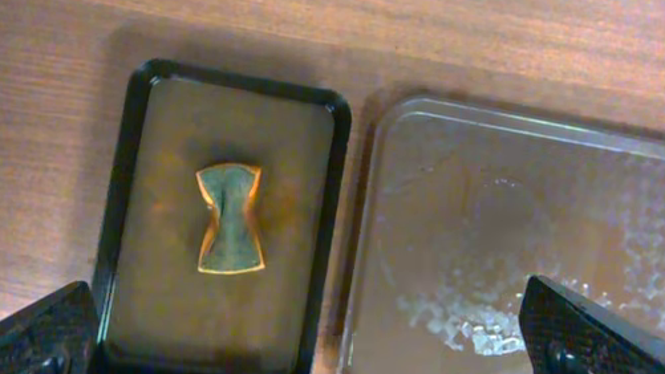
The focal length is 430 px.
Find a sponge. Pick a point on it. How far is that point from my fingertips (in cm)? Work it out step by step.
Where the fingertips would meet: at (308, 303), depth ≈ 9.5 cm
Sponge: at (228, 219), depth ≈ 37.0 cm
Forward = object depth - fingertip depth = 37.0 - 9.5 = 27.5 cm
Right of the fingertips ≈ -7.1 cm
Down from the fingertips ≈ 2.5 cm
Distance = √(forward² + right² + down²) = √(27.5² + (-7.1)² + 2.5²) = 28.5 cm
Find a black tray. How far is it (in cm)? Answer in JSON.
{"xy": [126, 203], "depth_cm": 38.0}
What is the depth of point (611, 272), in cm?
43.3
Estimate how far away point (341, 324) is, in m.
0.40
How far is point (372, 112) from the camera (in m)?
0.41
